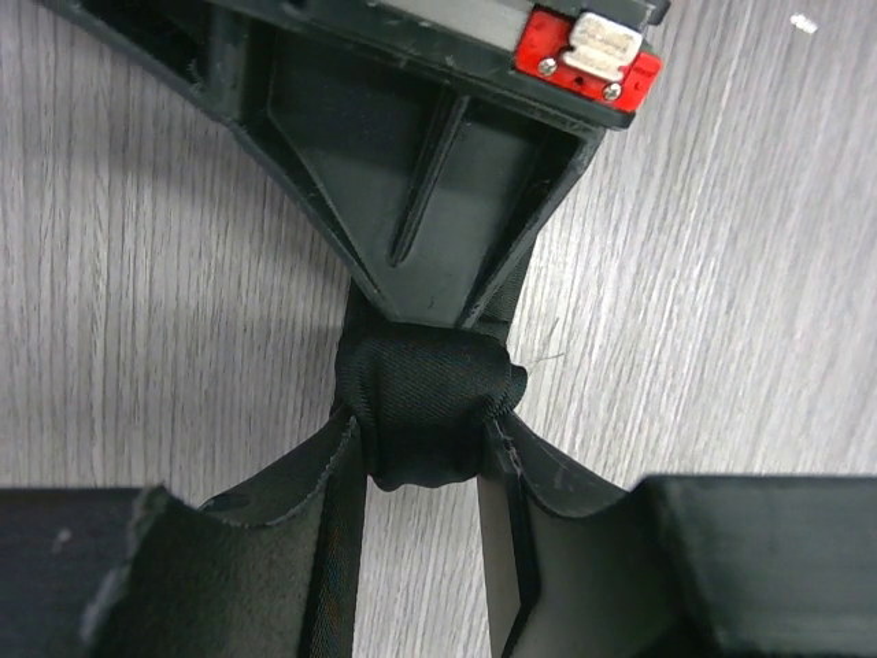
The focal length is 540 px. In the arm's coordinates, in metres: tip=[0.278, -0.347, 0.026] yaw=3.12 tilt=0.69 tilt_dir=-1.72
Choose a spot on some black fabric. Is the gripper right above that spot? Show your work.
Black fabric: at (421, 390)
Going straight down, the gripper lands at: (427, 397)
Error right in the image ≈ -0.004 m
Error up in the image ≈ 0.010 m
Image right, in the arm's axes = (cos(yaw), sin(yaw)) = (cos(3.12), sin(3.12)) = (-1.000, 0.022)
Image up, in the arm's axes = (-sin(yaw), cos(yaw)) = (-0.022, -1.000)
Move = error right · image right + error up · image up = -0.004 · (-1.000, 0.022) + 0.010 · (-0.022, -1.000) = (0.004, -0.010) m
Goal = tip + move = (0.278, -0.347) + (0.004, -0.010) = (0.282, -0.357) m
Length of the move = √(0.004² + (-0.010)²) = 0.011 m
Lined up (within 0.02 m)? 0.011 < 0.02, so yes
